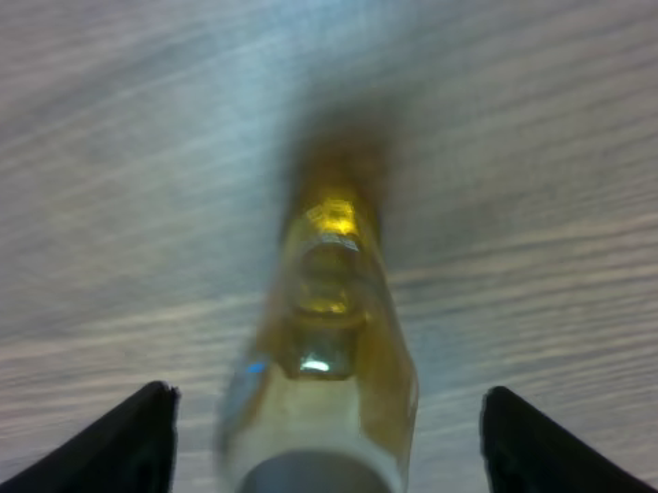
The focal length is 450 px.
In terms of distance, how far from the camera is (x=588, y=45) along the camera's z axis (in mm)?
179

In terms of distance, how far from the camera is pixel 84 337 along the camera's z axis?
0.231 metres

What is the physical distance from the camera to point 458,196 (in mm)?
202

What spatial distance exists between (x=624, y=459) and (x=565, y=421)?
4.7 centimetres

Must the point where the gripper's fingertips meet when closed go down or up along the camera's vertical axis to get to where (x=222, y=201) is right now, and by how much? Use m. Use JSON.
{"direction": "up", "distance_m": 0.055}

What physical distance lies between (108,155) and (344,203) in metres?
0.107

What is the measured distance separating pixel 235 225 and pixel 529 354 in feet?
0.537

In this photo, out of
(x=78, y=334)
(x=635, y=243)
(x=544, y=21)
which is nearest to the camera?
(x=544, y=21)

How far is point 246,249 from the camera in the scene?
21.3cm

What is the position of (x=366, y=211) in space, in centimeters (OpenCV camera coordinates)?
(1.8, -1.6, 20.5)

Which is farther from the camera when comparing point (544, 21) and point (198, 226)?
point (198, 226)

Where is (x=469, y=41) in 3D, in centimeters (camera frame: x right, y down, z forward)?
(5.8, -8.4, 18.0)

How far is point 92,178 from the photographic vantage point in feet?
0.665

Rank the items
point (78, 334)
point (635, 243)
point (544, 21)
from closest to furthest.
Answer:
point (544, 21), point (635, 243), point (78, 334)

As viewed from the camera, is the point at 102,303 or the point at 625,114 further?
the point at 102,303

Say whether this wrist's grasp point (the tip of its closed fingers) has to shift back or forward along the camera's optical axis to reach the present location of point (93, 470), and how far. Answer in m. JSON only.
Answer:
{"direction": "back", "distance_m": 0.030}

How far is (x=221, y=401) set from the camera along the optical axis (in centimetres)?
24.3

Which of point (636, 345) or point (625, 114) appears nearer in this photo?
point (625, 114)

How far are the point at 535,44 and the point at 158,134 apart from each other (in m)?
0.164

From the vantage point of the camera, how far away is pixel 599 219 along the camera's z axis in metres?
0.204

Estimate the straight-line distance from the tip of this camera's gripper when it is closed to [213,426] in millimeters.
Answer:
180

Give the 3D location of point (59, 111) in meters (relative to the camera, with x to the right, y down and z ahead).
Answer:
(-0.116, -0.058, 0.193)

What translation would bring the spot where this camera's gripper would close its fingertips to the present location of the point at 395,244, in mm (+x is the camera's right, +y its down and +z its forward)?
(29, -35, 115)

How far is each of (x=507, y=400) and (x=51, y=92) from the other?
0.209 m

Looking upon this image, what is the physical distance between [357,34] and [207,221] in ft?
0.343

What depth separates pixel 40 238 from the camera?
8.38 inches

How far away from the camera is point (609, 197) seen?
0.657 ft
